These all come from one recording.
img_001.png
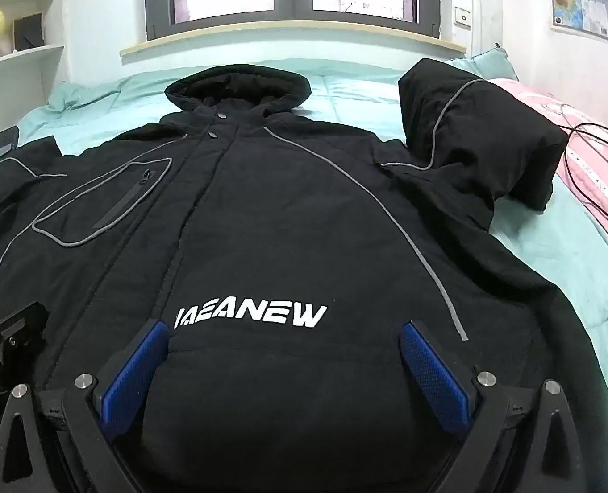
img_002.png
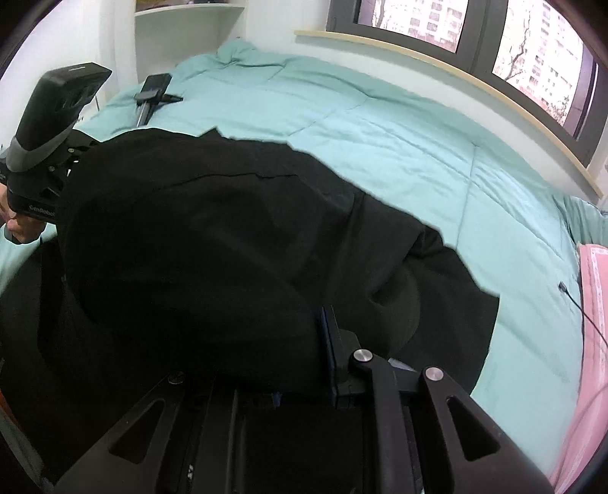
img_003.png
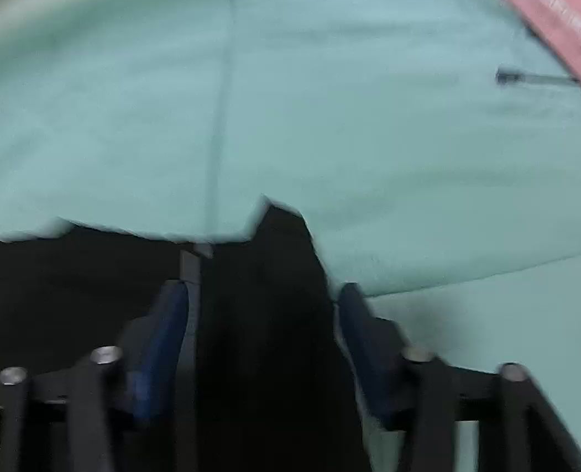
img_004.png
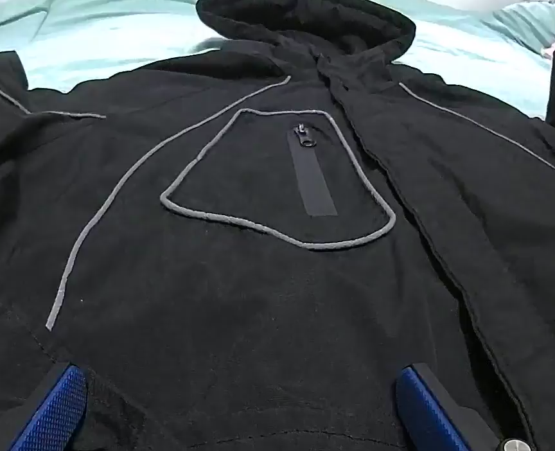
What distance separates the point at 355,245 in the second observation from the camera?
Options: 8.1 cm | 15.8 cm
15.8 cm

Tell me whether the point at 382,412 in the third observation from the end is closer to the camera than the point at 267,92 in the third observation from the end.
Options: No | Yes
Yes

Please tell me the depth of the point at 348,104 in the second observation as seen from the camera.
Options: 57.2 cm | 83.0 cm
57.2 cm

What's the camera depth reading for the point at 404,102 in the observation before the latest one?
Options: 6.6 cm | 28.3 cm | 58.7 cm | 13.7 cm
28.3 cm

